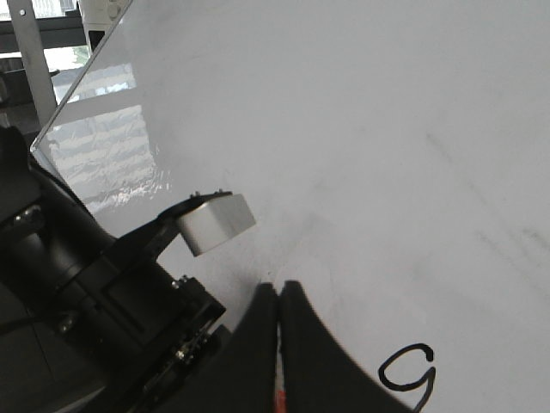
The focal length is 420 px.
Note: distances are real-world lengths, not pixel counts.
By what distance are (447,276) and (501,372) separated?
6.1 cm

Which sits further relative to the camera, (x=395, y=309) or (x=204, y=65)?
(x=204, y=65)

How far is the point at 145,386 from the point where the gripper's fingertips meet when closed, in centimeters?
12.0

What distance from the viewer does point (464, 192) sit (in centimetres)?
28.7

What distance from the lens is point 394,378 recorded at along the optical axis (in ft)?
0.879

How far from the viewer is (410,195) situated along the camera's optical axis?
1.014 feet

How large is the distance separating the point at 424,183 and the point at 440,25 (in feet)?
0.457

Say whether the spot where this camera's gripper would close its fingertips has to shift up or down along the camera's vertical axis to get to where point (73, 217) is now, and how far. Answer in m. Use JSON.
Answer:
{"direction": "up", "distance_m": 0.021}

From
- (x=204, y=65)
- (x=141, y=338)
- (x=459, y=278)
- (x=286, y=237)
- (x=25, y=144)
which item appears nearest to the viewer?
(x=141, y=338)

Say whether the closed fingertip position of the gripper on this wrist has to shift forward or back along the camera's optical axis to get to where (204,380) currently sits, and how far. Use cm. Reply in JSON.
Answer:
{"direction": "back", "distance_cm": 4.7}

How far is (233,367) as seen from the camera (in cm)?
7.3

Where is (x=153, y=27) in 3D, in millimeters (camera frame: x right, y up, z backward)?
(-203, 275, -690)

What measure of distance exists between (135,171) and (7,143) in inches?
13.06

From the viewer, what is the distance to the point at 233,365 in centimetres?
7.4

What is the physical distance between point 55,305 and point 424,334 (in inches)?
8.48

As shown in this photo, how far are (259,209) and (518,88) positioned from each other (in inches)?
8.98

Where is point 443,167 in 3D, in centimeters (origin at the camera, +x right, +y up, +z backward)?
(11.8, 2.2, -30.2)

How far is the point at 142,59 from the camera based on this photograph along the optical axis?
66.8 centimetres

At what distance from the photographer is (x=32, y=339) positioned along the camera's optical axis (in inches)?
42.72

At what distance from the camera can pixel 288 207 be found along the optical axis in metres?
0.376

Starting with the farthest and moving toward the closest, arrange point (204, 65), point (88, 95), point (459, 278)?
point (88, 95) > point (204, 65) > point (459, 278)

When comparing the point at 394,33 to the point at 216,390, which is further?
the point at 394,33

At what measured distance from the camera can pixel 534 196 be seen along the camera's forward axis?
260 mm

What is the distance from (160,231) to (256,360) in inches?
6.78

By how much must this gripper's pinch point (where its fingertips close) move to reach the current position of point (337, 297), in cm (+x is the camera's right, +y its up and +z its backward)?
(4.3, -4.2, -19.5)

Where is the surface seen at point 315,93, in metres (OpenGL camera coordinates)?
(0.036, 0.101, -0.409)

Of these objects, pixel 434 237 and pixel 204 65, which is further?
pixel 204 65
